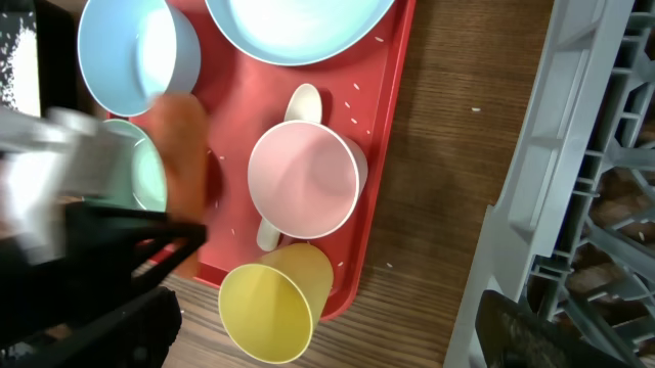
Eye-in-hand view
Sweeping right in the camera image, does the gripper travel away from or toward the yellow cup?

away from

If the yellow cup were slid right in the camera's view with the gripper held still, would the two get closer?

yes

